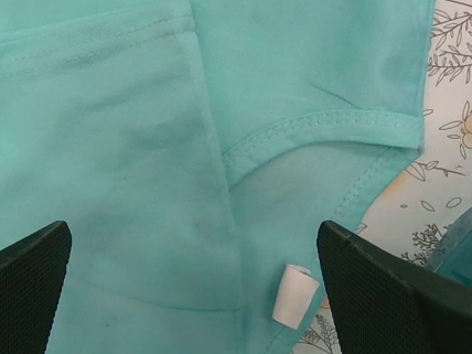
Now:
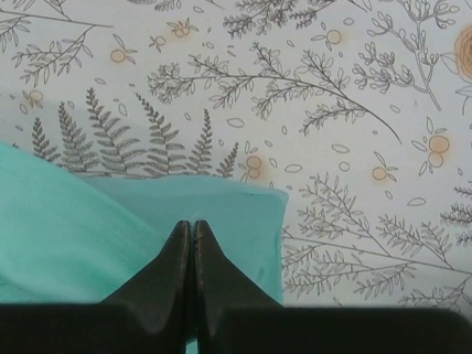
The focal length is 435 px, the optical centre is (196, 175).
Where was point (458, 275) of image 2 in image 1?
out of view
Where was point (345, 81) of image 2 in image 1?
out of view
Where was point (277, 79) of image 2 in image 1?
out of view
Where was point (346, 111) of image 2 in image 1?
out of view
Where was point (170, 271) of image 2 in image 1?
on the gripper
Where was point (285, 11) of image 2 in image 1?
out of view
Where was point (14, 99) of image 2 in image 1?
out of view
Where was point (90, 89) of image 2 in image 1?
out of view
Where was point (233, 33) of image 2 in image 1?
out of view
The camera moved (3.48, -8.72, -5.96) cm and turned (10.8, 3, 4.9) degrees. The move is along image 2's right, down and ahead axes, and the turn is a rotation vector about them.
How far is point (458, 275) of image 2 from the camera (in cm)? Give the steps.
In image 1: out of view, so can't triangulate
Depth by eye ≈ 26.7 cm
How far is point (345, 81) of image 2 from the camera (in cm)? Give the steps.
In image 1: out of view, so can't triangulate
Depth by eye ≈ 26.9 cm
